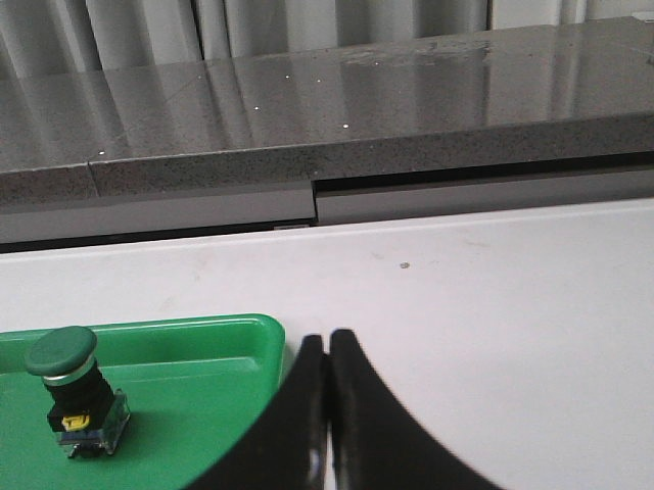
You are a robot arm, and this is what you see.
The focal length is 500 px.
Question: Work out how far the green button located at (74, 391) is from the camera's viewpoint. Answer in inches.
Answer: 11.5 in

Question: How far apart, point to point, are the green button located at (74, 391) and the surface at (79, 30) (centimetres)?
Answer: 100.3 cm

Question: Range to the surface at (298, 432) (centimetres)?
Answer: 7.4 cm

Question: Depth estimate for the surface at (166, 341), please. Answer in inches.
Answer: 15.0 in

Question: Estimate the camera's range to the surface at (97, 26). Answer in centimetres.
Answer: 106.7 cm

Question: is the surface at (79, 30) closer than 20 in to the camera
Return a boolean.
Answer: false

